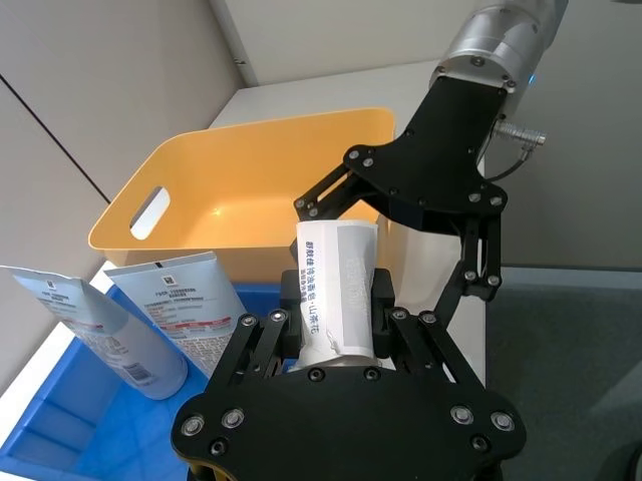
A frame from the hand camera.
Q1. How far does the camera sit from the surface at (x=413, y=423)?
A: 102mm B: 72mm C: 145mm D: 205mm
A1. A

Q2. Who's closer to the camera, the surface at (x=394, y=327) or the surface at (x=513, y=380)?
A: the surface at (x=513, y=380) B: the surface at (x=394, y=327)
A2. B

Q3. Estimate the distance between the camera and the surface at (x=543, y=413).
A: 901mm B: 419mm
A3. A

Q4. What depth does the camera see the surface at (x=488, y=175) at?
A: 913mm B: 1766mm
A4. A

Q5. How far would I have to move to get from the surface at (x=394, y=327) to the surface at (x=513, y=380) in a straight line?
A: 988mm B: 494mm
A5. A

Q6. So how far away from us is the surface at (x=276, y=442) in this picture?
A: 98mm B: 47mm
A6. A

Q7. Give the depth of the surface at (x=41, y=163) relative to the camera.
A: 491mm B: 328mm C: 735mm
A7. A

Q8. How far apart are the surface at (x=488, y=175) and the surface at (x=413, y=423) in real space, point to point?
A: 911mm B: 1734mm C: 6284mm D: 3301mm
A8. A

